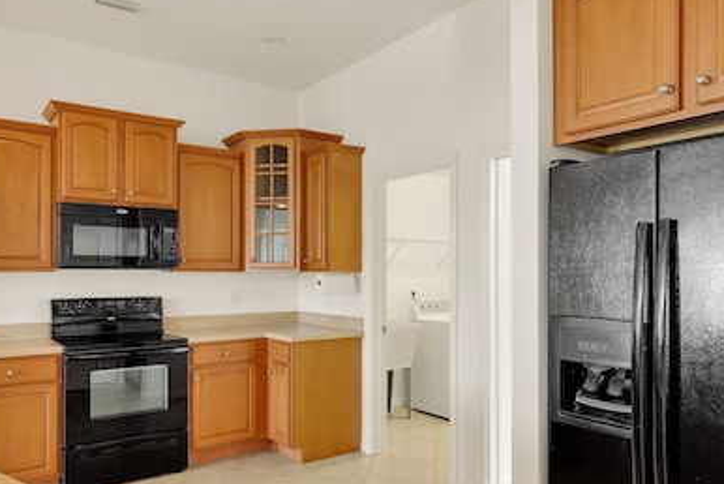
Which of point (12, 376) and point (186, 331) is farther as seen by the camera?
point (186, 331)

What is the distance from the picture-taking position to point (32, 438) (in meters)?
3.24

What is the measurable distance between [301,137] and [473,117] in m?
1.34

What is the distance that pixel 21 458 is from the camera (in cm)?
319

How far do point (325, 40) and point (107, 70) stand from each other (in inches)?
60.5

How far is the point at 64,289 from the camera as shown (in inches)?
153

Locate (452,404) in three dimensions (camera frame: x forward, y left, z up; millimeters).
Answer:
(3437, -545, -973)

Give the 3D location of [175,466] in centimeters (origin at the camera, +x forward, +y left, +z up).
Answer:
(368, 120, -144)

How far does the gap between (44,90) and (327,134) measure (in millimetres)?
1897

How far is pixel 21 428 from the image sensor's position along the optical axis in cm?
321

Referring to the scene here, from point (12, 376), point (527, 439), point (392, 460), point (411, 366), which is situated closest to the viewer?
point (527, 439)

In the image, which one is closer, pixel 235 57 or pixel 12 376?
pixel 12 376

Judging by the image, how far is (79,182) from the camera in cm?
362

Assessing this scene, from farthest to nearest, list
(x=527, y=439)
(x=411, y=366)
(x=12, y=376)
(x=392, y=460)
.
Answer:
(x=411, y=366) > (x=392, y=460) > (x=12, y=376) > (x=527, y=439)

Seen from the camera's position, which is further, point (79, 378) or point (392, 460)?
point (392, 460)

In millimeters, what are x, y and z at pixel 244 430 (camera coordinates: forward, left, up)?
(4003, 815, -1316)

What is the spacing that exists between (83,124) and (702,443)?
3.61 metres

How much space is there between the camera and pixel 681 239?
64.8 inches

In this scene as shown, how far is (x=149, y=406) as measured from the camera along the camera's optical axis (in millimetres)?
3607

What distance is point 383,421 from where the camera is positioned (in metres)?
4.18

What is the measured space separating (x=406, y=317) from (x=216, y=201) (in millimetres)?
2285

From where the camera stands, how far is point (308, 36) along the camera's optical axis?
394 cm

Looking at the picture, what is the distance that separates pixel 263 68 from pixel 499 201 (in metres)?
2.20
